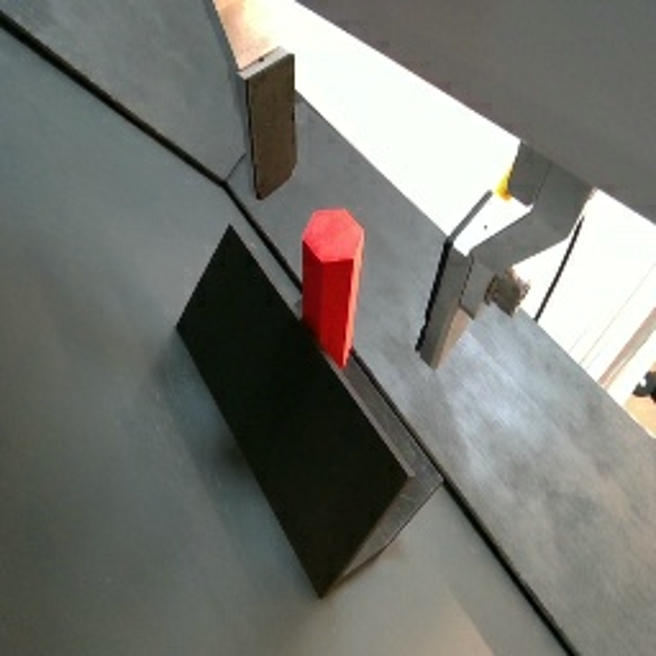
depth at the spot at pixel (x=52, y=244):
17 cm
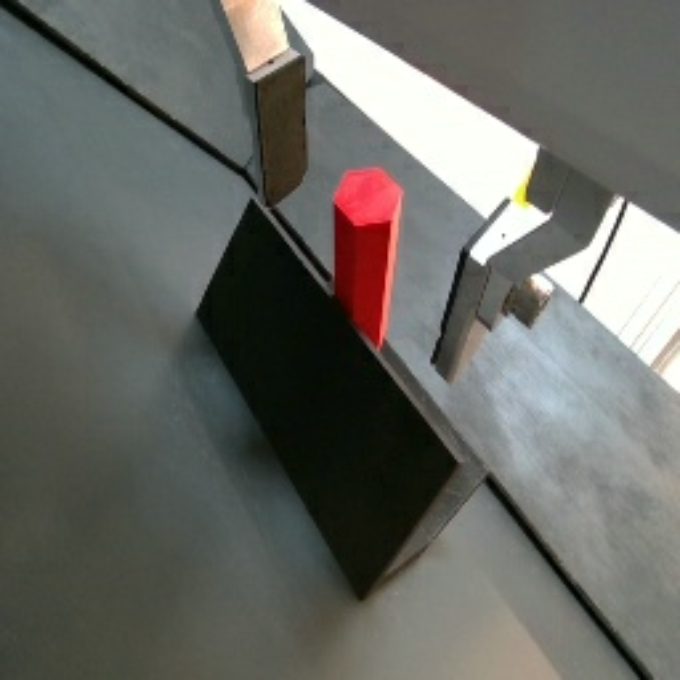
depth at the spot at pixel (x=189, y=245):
24 cm
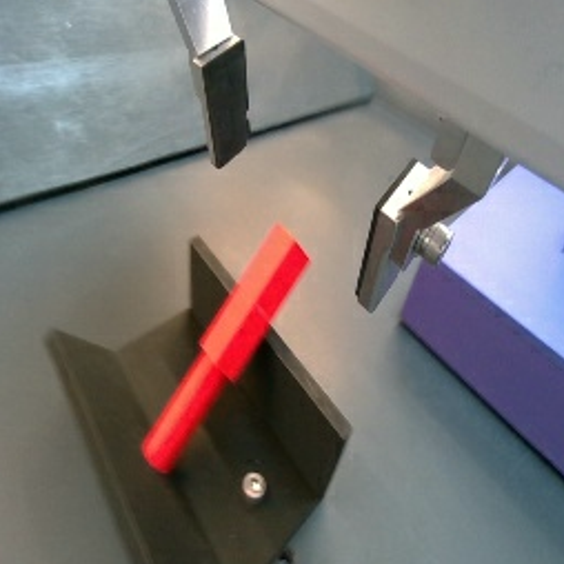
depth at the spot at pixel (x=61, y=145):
28 cm
